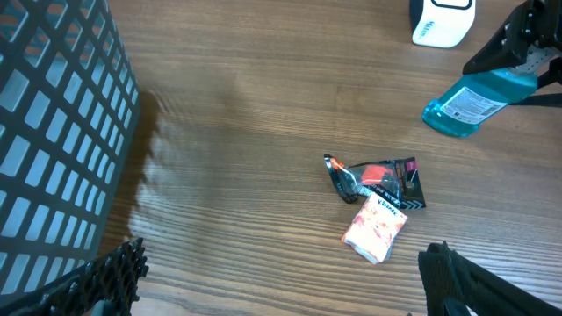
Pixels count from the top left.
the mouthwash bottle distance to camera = 13.5 inches
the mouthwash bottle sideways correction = right by 9.9 inches
